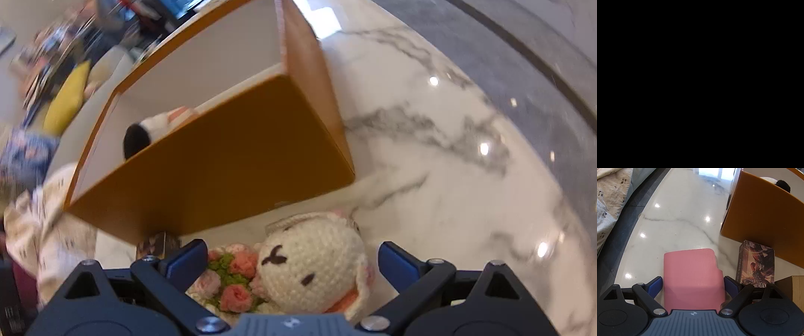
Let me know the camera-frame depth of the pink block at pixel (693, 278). The pink block at pixel (693, 278) sits about 129 mm away.
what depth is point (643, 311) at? I'd estimate 55 mm.
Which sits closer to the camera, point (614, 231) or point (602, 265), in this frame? Point (602, 265) is in front.
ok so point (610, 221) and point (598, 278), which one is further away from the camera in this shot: The farther one is point (598, 278).
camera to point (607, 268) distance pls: Maybe 506 mm.
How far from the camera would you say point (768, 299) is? Close to 65 mm.
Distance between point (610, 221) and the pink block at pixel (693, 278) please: About 551 mm, straight-line.
